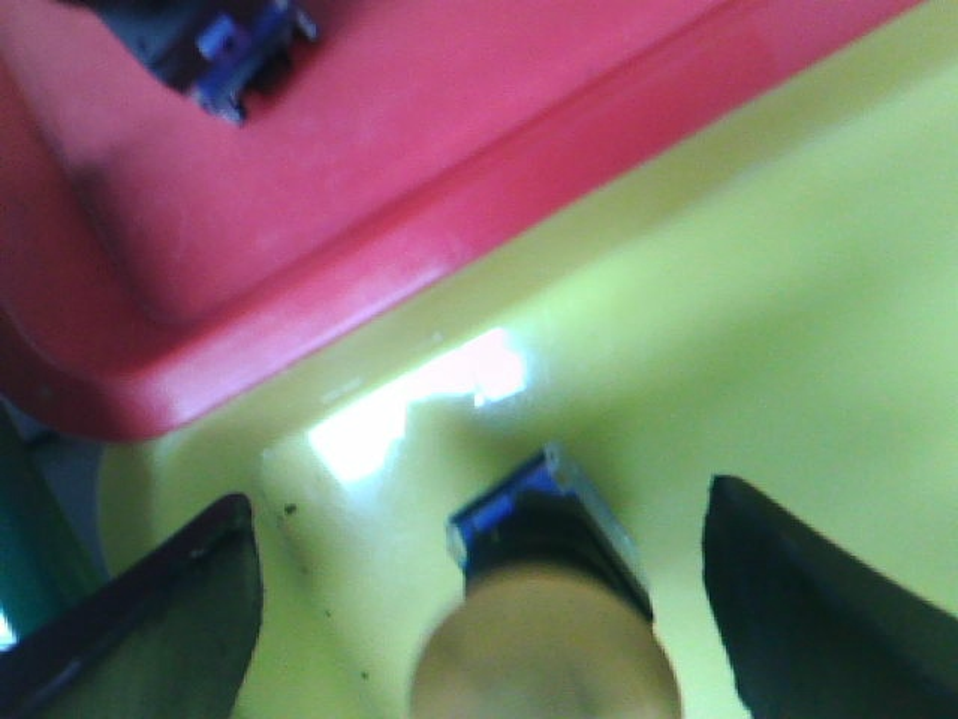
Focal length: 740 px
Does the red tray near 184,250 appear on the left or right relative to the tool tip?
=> Left.
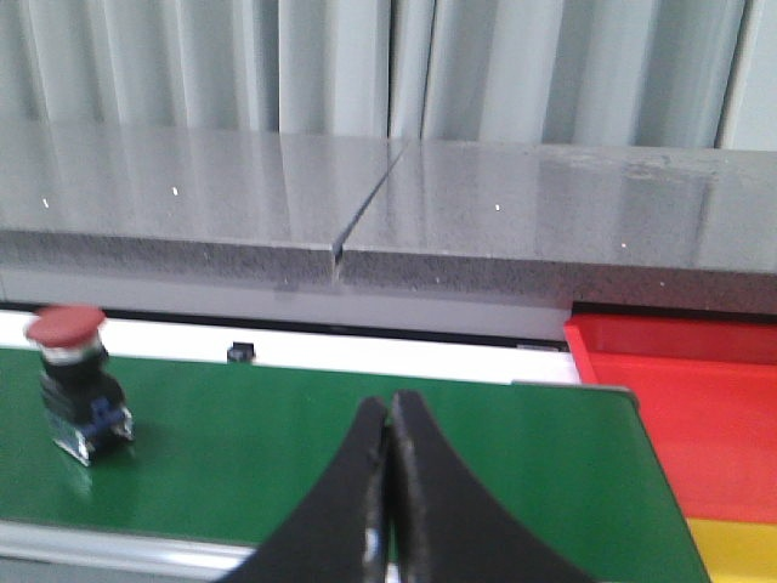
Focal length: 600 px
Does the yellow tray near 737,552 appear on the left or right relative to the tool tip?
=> Right.
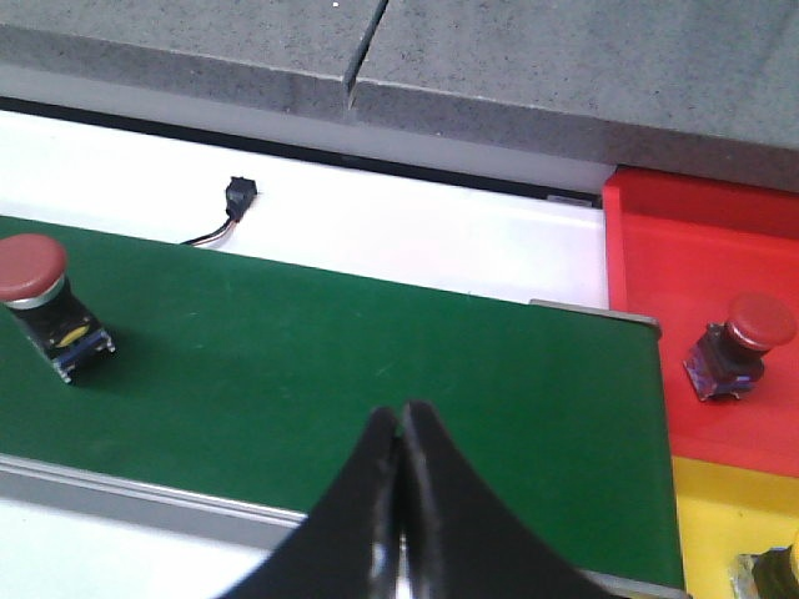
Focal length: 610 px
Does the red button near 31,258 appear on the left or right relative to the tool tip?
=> Left.
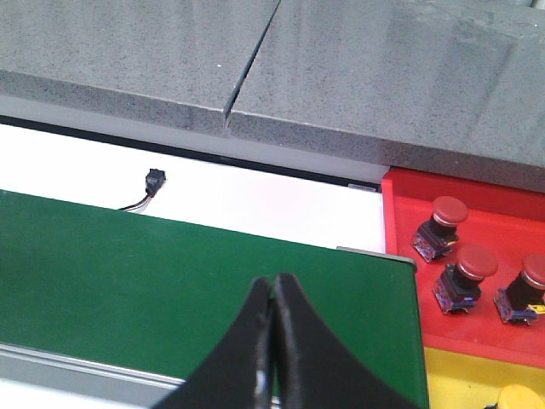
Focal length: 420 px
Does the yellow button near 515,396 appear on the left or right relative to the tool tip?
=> Right.
